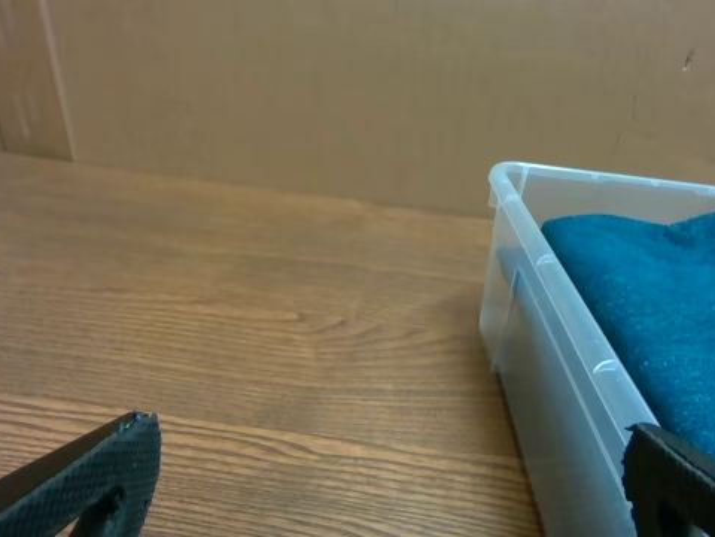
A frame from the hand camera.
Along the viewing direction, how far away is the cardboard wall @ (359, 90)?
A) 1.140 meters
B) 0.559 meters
B) 0.559 meters
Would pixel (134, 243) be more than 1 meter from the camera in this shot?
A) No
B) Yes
A) No
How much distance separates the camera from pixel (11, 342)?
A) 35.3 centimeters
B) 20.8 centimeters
A) 35.3 centimeters
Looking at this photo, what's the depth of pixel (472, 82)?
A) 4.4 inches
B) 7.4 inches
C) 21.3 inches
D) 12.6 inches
C) 21.3 inches
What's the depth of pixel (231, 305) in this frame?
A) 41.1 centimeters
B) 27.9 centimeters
A) 41.1 centimeters
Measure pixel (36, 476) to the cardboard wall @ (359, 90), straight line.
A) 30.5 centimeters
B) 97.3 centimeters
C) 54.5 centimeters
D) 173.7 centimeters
C) 54.5 centimeters
